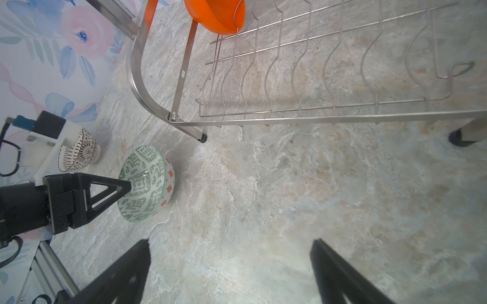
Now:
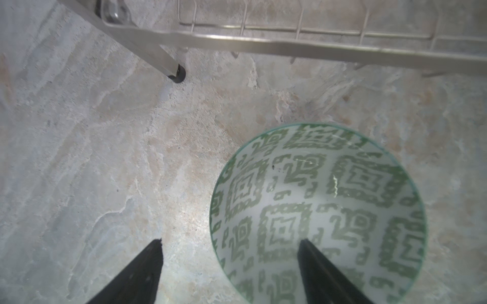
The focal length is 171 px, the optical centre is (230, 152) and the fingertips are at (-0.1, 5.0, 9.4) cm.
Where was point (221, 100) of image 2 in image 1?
[224, 149]
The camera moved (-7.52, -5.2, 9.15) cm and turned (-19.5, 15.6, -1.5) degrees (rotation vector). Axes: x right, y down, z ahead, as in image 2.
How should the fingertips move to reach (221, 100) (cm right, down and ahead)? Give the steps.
Same point in image 1: (224, 149)
Lens distortion: small
Corrected for the turn = (224, 149) rotated by (19.5, -15.6, 1.5) degrees = (174, 85)
Disparity in x = 174 - 221 = -47 px
Pixels from centre = 174 - 230 = -56 px
Depth = (focal length * move right - pixels from centre * move ahead) / disparity = (171 * (-7.52) - (-56) * 9.15) / (-47) = (-1285.92 - (-512.4)) / (-47) = -773.52 / (-47) = 16.5 cm
Right of the camera ~ -0.9 cm
Down from the camera ~ -4.7 cm
Offset = (right, down, depth) - fingertips = (-0.9, -4.7, 16.5) - (-0.1, 5.0, 9.4) = (-0.8, -9.7, 7.1) cm
If I closed now, would that point be between the fingertips? no
